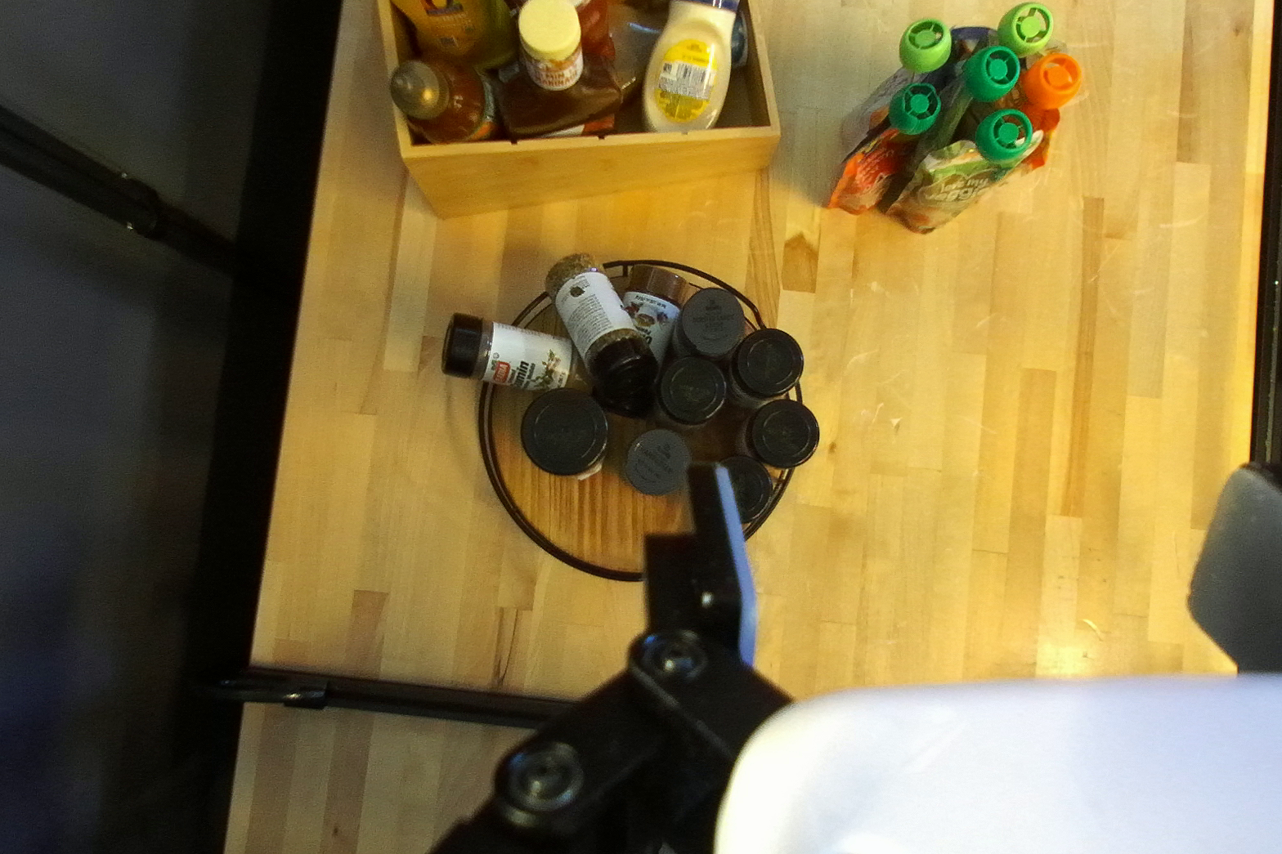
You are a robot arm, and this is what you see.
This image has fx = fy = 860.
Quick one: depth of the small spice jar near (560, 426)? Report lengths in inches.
20.9 inches

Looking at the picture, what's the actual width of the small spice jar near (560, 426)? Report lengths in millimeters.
54 millimeters

